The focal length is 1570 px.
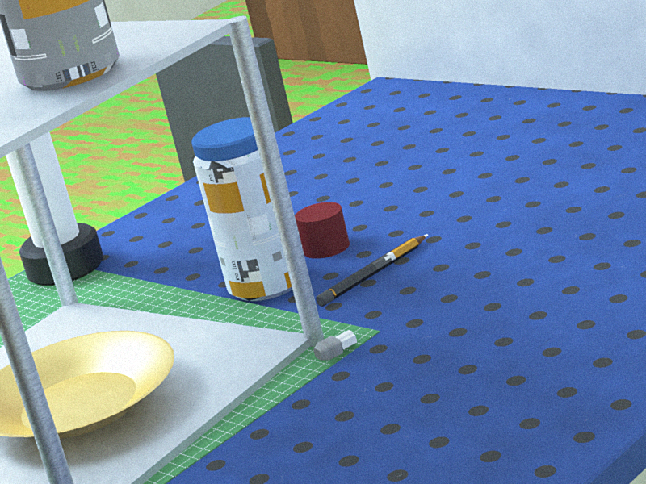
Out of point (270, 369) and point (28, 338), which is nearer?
point (270, 369)

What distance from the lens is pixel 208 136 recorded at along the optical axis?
1.344 m

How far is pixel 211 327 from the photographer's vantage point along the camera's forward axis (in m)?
1.330

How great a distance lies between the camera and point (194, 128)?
2.947 meters

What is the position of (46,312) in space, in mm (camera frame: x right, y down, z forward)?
(-256, 66, 1456)

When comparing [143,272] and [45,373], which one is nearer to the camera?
[45,373]

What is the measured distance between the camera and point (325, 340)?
1246 millimetres

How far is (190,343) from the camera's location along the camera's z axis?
4.302 ft

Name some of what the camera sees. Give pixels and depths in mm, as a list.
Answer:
- pencil (368, 270): 1369 mm
- cylinder (322, 230): 1425 mm

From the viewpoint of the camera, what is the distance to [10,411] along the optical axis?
124.8 cm

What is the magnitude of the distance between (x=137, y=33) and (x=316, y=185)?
447 millimetres

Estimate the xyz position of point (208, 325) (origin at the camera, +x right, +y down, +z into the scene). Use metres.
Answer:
(-0.097, 0.071, 1.336)

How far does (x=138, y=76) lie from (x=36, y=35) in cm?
7.5

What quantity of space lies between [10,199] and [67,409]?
117.35 inches

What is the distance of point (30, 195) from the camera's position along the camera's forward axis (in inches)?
55.16

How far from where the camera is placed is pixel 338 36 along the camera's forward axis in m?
4.595

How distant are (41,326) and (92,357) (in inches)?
5.07

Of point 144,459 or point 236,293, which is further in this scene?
point 236,293
